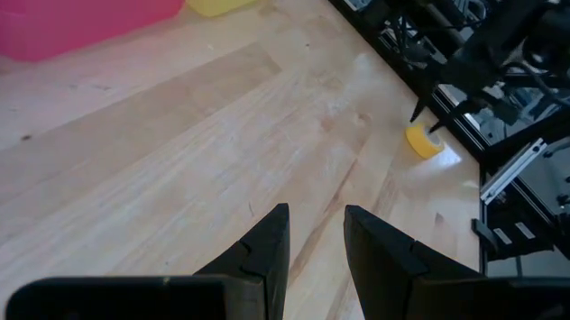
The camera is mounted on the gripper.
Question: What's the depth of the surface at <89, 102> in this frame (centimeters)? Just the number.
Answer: 21.2

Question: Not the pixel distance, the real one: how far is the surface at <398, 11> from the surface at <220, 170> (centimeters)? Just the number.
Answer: 49.2

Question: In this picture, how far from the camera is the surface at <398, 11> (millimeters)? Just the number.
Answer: 542

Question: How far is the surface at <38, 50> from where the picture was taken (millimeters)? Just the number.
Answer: 199

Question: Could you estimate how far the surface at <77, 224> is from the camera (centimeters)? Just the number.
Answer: 17.2

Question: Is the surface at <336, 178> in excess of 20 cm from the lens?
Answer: Yes

